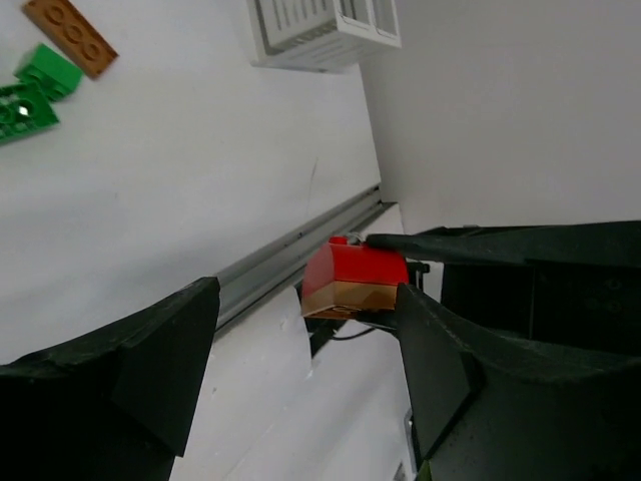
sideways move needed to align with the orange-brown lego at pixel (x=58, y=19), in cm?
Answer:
20.1 left
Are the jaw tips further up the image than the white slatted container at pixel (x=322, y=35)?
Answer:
No
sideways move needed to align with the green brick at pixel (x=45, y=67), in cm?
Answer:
19.0 left
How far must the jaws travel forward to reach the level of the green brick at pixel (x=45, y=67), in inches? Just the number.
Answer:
7.4
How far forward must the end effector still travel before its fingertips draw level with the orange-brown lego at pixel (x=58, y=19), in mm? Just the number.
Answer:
246
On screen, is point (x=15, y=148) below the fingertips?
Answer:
No
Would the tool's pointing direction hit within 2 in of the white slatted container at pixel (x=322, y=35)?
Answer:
No
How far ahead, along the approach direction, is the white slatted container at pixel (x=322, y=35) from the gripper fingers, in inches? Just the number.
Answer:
14.9
